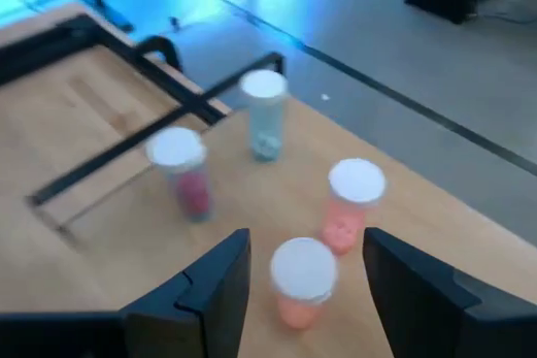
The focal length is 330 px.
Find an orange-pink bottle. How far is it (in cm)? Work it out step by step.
Location: (302, 265)
Edge pixels: (275, 288), (336, 276)
Span in the image = √((336 − 275)² + (288 − 276)²) = 62 px
True span ≈ 2.4 cm
Distance = focal length × true span ÷ span in the image = 330 × 2.4 ÷ 62 = 12.8 cm
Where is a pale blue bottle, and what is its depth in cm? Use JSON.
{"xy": [264, 84], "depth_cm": 20.4}
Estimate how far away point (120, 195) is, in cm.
22.8
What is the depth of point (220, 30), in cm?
225.1
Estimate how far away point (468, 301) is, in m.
0.06
